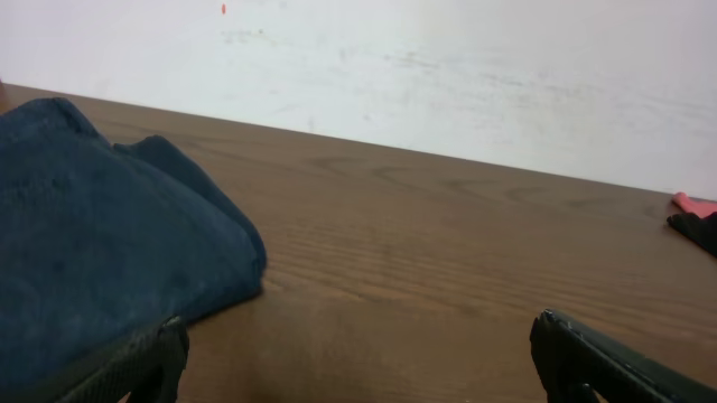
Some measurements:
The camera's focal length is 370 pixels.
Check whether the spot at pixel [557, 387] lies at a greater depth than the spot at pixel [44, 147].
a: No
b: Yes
a
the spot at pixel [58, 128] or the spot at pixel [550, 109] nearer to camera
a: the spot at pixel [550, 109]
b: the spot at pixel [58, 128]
b
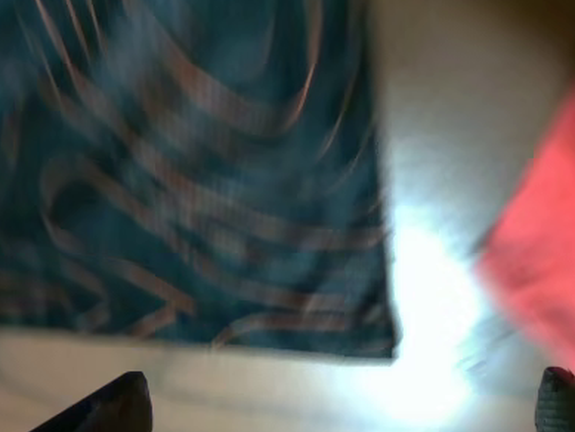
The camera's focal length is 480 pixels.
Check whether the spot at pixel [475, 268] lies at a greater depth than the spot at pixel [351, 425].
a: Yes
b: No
b
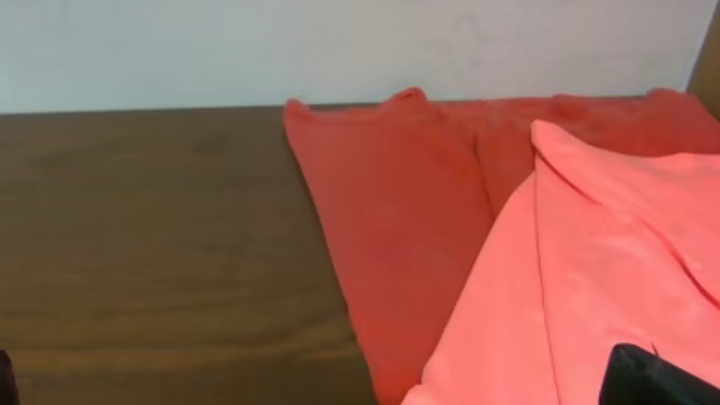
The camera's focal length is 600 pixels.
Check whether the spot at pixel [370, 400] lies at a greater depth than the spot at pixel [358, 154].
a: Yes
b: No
b
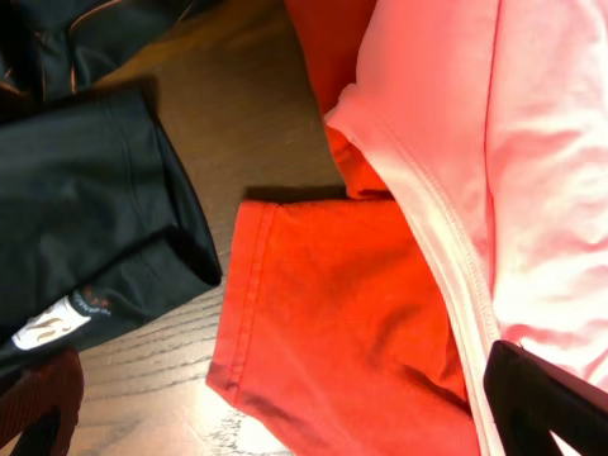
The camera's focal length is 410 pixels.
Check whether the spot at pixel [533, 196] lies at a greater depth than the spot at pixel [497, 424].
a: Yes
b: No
a
